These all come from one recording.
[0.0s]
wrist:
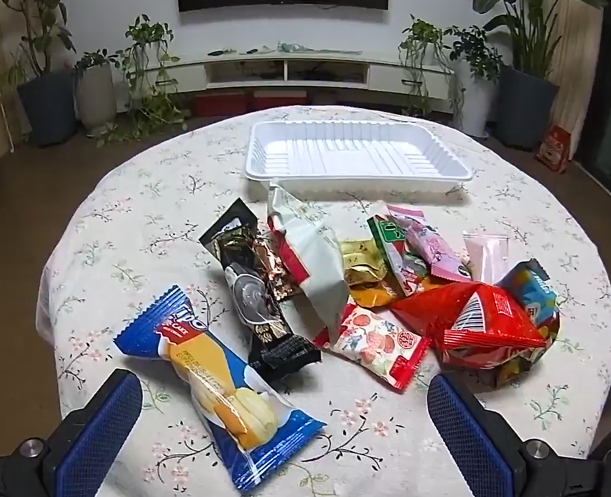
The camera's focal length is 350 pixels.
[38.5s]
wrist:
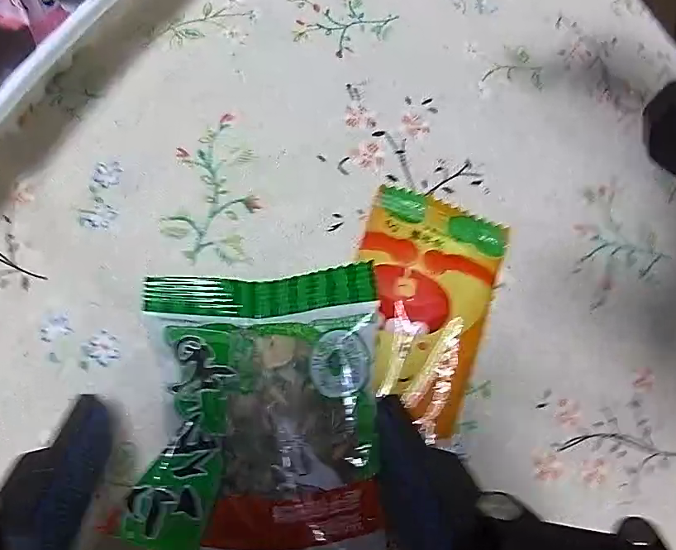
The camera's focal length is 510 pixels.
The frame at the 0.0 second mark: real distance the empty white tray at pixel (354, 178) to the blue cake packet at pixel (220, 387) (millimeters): 302
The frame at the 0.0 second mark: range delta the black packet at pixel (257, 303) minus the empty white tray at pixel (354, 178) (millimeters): -185
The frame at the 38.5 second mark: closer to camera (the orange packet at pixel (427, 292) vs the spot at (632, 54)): orange packet at pixel (427, 292)
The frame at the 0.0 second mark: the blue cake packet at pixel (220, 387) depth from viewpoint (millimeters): 187
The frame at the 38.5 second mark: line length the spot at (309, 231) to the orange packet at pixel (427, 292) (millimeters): 44
